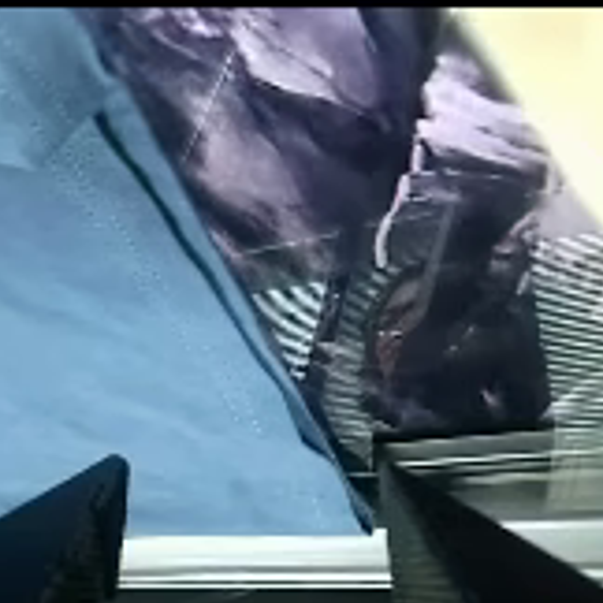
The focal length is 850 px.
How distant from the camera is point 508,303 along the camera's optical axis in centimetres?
24.1

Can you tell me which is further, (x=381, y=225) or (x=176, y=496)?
(x=176, y=496)

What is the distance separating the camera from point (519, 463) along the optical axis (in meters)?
0.28

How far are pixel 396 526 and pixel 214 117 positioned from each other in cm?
11.2

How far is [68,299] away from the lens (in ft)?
0.88

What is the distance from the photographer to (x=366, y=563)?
0.34 metres

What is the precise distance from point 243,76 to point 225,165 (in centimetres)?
2.6

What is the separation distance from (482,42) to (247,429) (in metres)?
0.16

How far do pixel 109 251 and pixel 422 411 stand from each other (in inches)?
4.38

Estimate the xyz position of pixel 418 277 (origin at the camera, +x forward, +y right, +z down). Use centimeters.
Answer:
(24.0, 3.2, -0.6)

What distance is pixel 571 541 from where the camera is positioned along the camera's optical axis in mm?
303

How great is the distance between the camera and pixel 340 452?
11.77 inches

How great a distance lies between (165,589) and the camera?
371 mm

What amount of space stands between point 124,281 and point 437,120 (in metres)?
0.10

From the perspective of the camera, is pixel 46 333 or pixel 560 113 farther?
pixel 46 333

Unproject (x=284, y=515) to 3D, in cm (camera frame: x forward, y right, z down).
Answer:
(33.1, -0.6, 8.4)

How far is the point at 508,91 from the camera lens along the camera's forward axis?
199 mm

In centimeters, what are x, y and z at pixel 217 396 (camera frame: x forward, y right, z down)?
(29.0, -2.9, 3.2)

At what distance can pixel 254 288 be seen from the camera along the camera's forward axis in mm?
252

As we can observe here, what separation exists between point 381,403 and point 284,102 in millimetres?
111
